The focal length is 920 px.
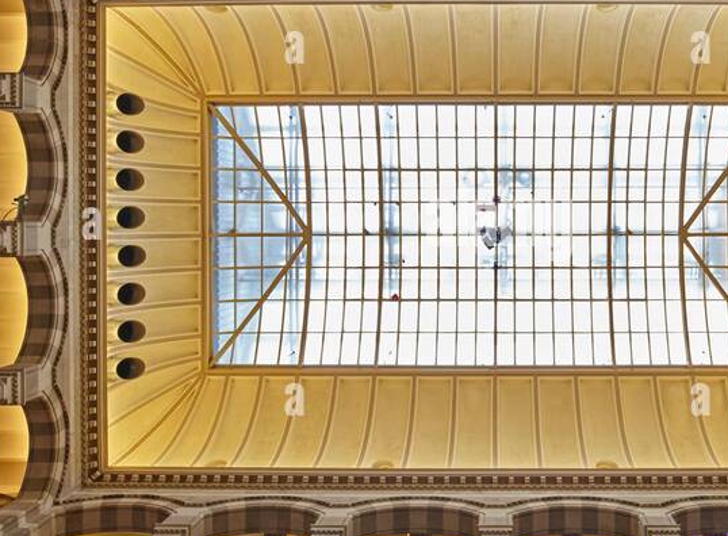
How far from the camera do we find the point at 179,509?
68.8 feet

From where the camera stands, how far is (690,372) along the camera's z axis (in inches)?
937

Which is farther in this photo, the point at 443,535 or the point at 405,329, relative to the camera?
the point at 405,329

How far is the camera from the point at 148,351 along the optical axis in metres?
25.0

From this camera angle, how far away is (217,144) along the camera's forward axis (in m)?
26.7

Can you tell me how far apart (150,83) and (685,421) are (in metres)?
16.5

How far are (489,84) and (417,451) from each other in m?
10.0

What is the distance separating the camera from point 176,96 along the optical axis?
2578 centimetres

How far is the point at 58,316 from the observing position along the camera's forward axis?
22399 millimetres

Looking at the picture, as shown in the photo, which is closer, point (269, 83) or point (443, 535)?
point (443, 535)

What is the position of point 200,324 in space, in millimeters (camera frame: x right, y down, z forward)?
(-4341, 1566, 26164)

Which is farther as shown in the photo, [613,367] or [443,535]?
[613,367]

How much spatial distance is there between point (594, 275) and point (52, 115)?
47.6 ft

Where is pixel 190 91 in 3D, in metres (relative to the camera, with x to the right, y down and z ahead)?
(-4.58, -4.79, 26.11)

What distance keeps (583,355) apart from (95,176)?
13370 mm

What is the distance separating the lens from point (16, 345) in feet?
77.8

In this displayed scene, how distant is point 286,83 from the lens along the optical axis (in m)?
25.9

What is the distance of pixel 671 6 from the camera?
70.6 feet

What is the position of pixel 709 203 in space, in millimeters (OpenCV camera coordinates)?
(9792, -1823, 24895)

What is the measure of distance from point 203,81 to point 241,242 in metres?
4.51

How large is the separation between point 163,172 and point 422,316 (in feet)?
26.2
